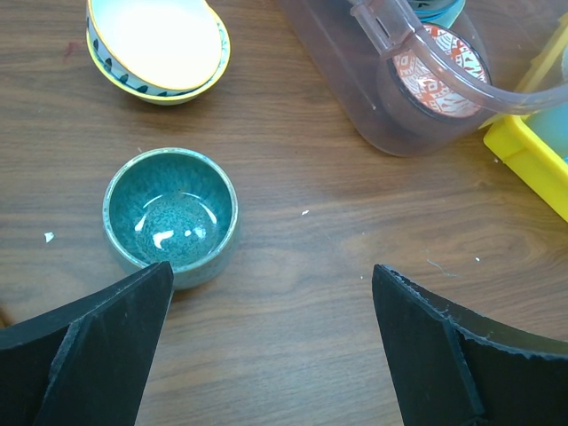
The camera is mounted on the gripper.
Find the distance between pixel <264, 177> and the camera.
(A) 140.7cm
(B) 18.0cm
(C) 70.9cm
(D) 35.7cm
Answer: D
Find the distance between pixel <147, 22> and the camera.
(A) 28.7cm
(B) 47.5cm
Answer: A
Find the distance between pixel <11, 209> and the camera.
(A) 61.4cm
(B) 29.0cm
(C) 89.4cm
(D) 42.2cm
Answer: B
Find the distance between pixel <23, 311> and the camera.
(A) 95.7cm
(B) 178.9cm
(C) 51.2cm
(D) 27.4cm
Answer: D
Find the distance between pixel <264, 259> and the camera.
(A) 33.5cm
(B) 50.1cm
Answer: A
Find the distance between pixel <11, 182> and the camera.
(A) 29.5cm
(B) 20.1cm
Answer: A
